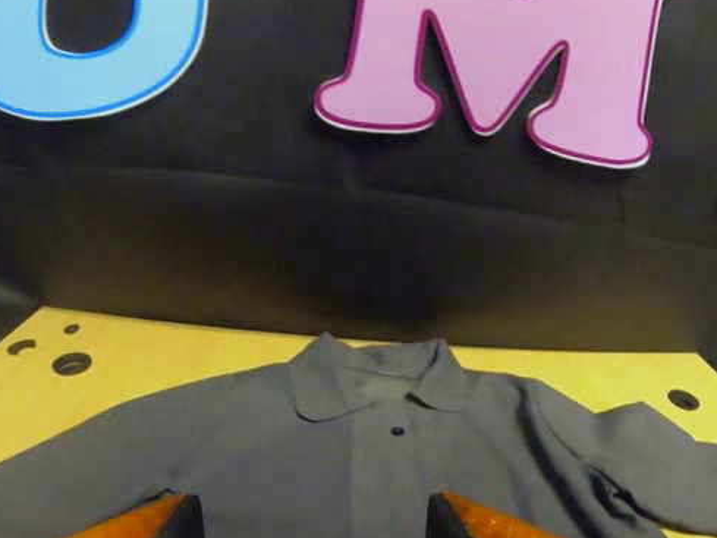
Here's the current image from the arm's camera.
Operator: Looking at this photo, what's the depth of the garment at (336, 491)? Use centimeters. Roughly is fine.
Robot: 36
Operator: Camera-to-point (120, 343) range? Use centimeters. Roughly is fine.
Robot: 56
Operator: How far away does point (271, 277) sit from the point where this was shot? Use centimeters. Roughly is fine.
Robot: 55
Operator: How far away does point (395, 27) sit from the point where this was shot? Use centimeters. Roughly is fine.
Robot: 37
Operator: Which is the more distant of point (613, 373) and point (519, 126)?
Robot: point (613, 373)
